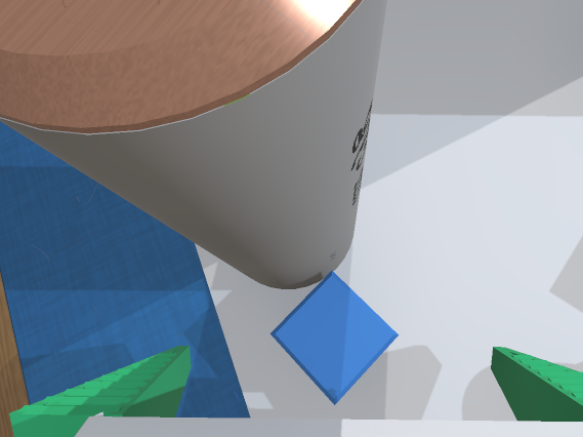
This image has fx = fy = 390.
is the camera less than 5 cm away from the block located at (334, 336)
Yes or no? No.
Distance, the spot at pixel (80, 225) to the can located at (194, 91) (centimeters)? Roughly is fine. 17
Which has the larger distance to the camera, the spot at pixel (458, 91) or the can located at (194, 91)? spot at pixel (458, 91)
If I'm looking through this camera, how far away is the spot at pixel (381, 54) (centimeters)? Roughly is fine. 18
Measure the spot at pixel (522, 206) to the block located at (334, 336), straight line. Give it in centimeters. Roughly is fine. 9
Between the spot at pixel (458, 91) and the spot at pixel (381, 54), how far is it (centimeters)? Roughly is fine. 4
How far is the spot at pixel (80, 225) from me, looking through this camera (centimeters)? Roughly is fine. 18
